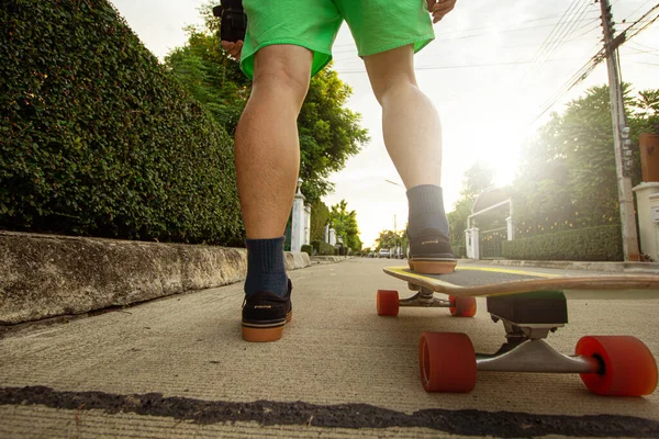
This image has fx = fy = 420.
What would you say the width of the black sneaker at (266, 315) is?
8.9cm
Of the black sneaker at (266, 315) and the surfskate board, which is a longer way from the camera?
The black sneaker
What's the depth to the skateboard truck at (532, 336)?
55.1cm
